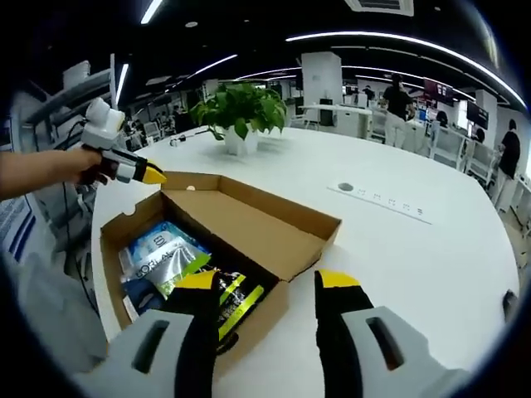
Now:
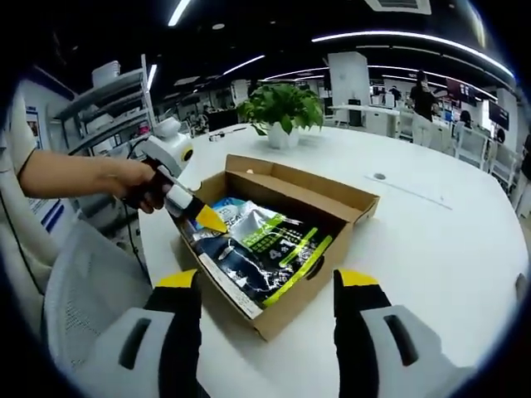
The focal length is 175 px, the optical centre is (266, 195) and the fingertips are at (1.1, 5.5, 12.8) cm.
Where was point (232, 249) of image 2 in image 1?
[151, 298]
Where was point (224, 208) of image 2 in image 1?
[159, 235]
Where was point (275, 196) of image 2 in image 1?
[203, 230]
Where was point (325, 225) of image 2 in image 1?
[256, 275]
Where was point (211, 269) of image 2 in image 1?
[133, 316]
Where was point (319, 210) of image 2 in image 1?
[245, 256]
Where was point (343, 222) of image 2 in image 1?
[275, 278]
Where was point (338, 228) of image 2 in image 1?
[271, 283]
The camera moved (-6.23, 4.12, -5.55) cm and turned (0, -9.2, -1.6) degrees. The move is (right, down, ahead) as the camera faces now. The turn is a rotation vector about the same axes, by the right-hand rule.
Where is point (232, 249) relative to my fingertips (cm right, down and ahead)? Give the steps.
Same point in image 1: (151, 298)
Lens distortion: too large to triangulate
Estimated depth ~ 20.9 cm
Right of the camera ~ -4.2 cm
Down from the camera ~ 6.8 cm
Offset = (right, down, depth) - fingertips = (-4.2, 6.8, 20.9) - (1.1, 5.5, 12.8) = (-5.3, 1.3, 8.1) cm
Would the fingertips close on that exact spot? no
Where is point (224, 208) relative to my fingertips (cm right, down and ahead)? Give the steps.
Same point in image 1: (159, 235)
Lens distortion: too large to triangulate
Estimated depth ~ 35.1 cm
Right of the camera ~ -8.6 cm
Down from the camera ~ 2.6 cm
Offset = (right, down, depth) - fingertips = (-8.6, 2.6, 35.1) - (1.1, 5.5, 12.8) = (-9.7, -2.9, 22.3) cm
Would the fingertips close on that exact spot? no
